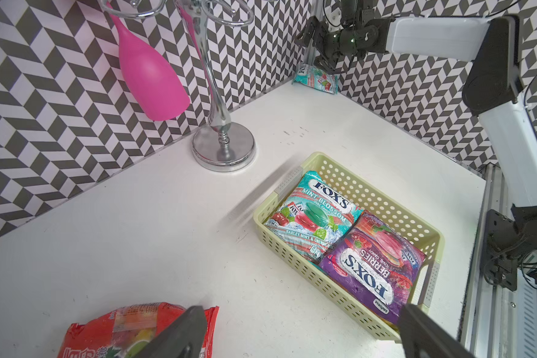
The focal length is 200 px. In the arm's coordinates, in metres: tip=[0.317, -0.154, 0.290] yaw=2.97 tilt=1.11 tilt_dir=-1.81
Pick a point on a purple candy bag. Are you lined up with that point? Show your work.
Purple candy bag: at (375, 261)
Going straight down, the gripper lands at: (268, 340)
Offset right in the image ~ 0.164 m
Offset up in the image ~ 0.100 m
Image right, in the arm's axes = (cos(yaw), sin(yaw)) = (cos(2.97), sin(2.97)) = (-0.985, 0.171)
Image up, in the arm's axes = (-sin(yaw), cos(yaw)) = (-0.171, -0.985)
Move = offset right * image right + offset up * image up = 0.164 * (-0.985, 0.171) + 0.100 * (-0.171, -0.985) = (-0.179, -0.070) m
New position = tip + move = (0.317, -0.154) + (-0.179, -0.070) = (0.138, -0.224) m
Length of the move = sqrt((-0.179)**2 + (-0.070)**2) = 0.192 m
Lined up (within 0.02 m)? 0.192 >= 0.02, so no
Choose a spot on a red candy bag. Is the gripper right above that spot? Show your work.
Red candy bag: at (109, 339)
Going straight down, the gripper lands at: (268, 340)
Offset right in the image ~ -0.195 m
Offset up in the image ~ -0.002 m
Image right, in the arm's axes = (cos(yaw), sin(yaw)) = (cos(2.97), sin(2.97)) = (-0.985, 0.171)
Image up, in the arm's axes = (-sin(yaw), cos(yaw)) = (-0.171, -0.985)
Move = offset right * image right + offset up * image up = -0.195 * (-0.985, 0.171) + (-0.002) * (-0.171, -0.985) = (0.192, -0.031) m
New position = tip + move = (0.317, -0.154) + (0.192, -0.031) = (0.509, -0.185) m
Length of the move = sqrt(0.192**2 + (-0.031)**2) = 0.194 m
Lined up (within 0.02 m)? 0.194 >= 0.02, so no
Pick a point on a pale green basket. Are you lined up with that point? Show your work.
Pale green basket: at (363, 194)
Going straight down, the gripper lands at: (268, 340)
Offset right in the image ~ 0.179 m
Offset up in the image ~ 0.236 m
Image right, in the arm's axes = (cos(yaw), sin(yaw)) = (cos(2.97), sin(2.97)) = (-0.985, 0.171)
Image up, in the arm's axes = (-sin(yaw), cos(yaw)) = (-0.171, -0.985)
Move = offset right * image right + offset up * image up = 0.179 * (-0.985, 0.171) + 0.236 * (-0.171, -0.985) = (-0.217, -0.202) m
New position = tip + move = (0.317, -0.154) + (-0.217, -0.202) = (0.100, -0.356) m
Length of the move = sqrt((-0.217)**2 + (-0.202)**2) = 0.296 m
Lined up (within 0.02 m)? 0.296 >= 0.02, so no
